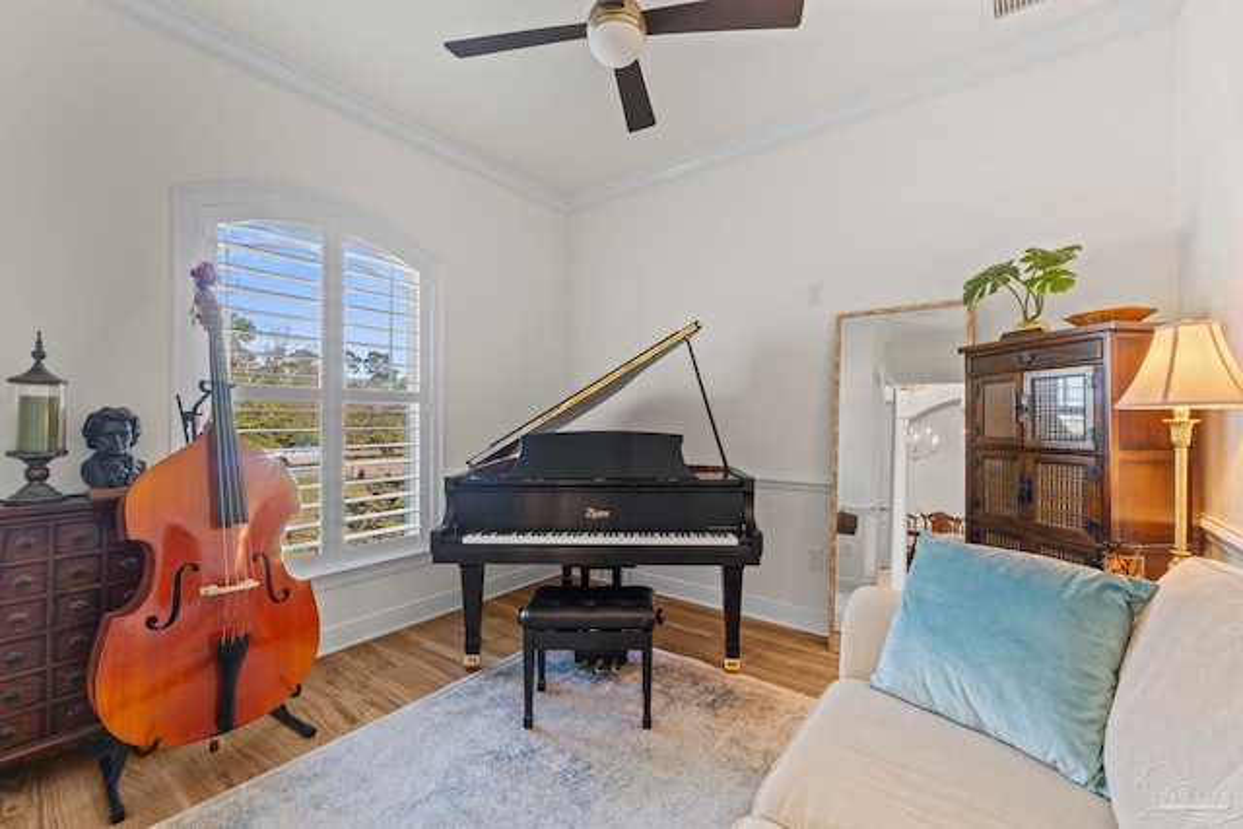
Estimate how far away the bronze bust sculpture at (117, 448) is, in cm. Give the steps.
Edge pixels: (113, 406), (113, 489)
True size ≈ 31.1 cm
Size in pixels = 489 − 406 = 83 px
Focal length ≈ 500 px
Depth = focal length × true size ÷ size in pixels = 500 × 31.1 ÷ 83 = 187.3 cm
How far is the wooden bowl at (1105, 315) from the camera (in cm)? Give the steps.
Edge pixels: (1063, 319), (1157, 311)
True size ≈ 35.6 cm
Size in pixels = √((1157 − 1063)² + (319 − 311)²) = 94 px
Depth = focal length × true size ÷ size in pixels = 500 × 35.6 ÷ 94 = 189.4 cm
